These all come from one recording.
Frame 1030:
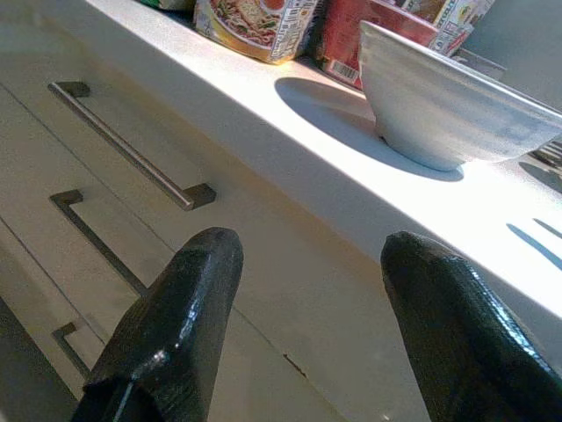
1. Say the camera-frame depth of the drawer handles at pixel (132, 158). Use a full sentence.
The drawer handles at pixel (132, 158) lie at roughly 293 millimeters from the camera.
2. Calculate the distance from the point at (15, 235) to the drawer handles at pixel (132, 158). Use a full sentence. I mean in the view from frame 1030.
The segment joining the point at (15, 235) and the drawer handles at pixel (132, 158) has a length of 434 millimeters.
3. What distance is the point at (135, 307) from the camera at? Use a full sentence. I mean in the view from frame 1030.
The picture puts the point at (135, 307) at a depth of 69 millimeters.
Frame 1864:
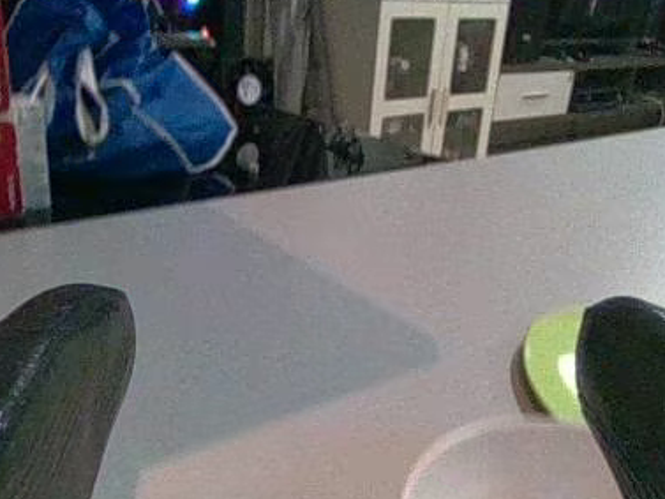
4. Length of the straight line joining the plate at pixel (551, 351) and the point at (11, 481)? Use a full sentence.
A straight line from the plate at pixel (551, 351) to the point at (11, 481) would be 496 millimeters long.
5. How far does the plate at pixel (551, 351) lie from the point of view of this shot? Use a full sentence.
The distance between the lens and the plate at pixel (551, 351) is 521 millimeters.
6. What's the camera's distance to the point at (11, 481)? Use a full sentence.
In camera coordinates, the point at (11, 481) has a depth of 63 millimeters.
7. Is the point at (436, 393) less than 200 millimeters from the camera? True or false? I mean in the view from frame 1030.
True.
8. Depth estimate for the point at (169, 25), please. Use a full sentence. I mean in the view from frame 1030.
The point at (169, 25) lies at roughly 316 millimeters from the camera.
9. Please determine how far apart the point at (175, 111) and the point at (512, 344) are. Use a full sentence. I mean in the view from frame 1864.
The Euclidean distance from the point at (175, 111) to the point at (512, 344) measures 548 millimeters.
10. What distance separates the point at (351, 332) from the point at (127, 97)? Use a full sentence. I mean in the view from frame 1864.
The 3D distance between the point at (351, 332) and the point at (127, 97) comes to 460 millimeters.
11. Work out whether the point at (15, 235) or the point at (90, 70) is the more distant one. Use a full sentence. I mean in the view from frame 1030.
Of the point at (15, 235) and the point at (90, 70), the one with the larger depth is the point at (15, 235).
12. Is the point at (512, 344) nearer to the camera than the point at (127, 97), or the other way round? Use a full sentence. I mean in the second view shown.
The nearer to the camera, of the point at (127, 97) and the point at (512, 344), is the point at (512, 344).
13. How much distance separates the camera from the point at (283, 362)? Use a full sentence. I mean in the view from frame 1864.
The depth of the point at (283, 362) is 505 millimeters.
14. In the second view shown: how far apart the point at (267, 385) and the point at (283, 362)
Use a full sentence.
The direct distance between the point at (267, 385) and the point at (283, 362) works out to 32 millimeters.
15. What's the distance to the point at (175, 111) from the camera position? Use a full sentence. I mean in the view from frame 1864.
Along the camera's viewing axis, the point at (175, 111) is 904 millimeters out.
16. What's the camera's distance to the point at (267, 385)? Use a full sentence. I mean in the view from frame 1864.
The z-distance from the camera to the point at (267, 385) is 476 millimeters.
